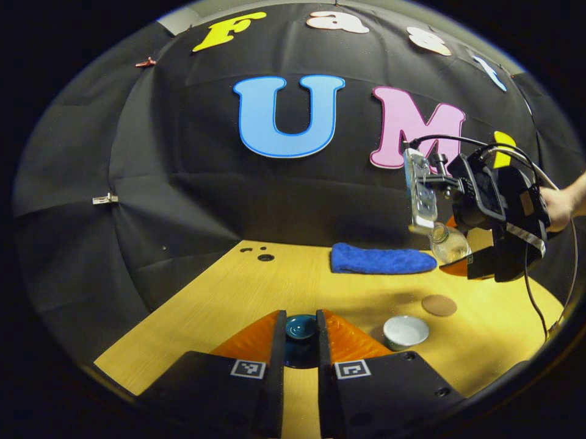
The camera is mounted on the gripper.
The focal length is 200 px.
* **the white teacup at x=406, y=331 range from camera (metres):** 0.22
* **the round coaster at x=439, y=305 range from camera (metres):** 0.31
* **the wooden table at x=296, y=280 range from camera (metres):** 0.47
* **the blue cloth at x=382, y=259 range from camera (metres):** 0.56
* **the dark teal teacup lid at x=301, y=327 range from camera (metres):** 0.11
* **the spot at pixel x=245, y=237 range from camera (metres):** 0.72
